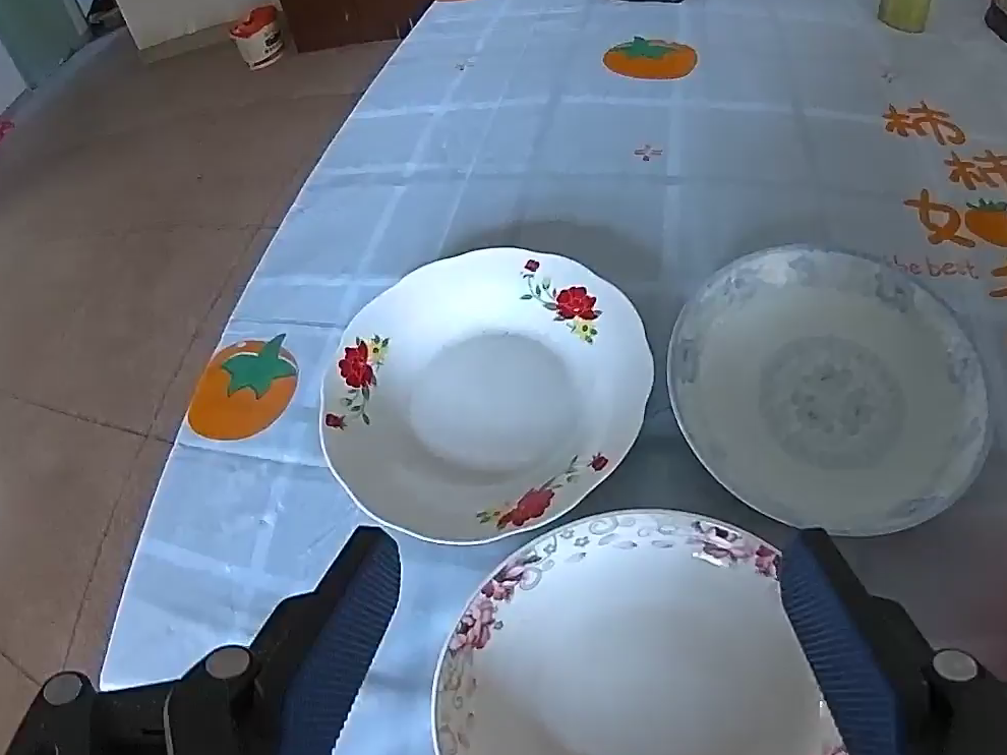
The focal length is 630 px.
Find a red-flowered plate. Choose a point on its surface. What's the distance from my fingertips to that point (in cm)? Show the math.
Where the fingertips would meet: at (585, 533), depth ≈ 13.1 cm
Red-flowered plate: at (491, 383), depth ≈ 34.6 cm
Ahead = object depth - fingertip depth = 34.6 - 13.1 = 21.5 cm
Right of the fingertips ≈ -5.2 cm
Down from the fingertips ≈ -2.8 cm
Total distance = sqrt(ahead^2 + right^2 + down^2) = sqrt(21.5^2 + (-5.2)^2 + (-2.8)^2) = 22.3 cm
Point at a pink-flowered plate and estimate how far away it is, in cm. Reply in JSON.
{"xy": [639, 741], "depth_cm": 23.7}
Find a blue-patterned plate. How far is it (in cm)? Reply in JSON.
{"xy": [825, 383], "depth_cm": 32.3}
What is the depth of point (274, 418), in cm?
34.8
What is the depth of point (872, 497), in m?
0.28
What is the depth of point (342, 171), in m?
0.48
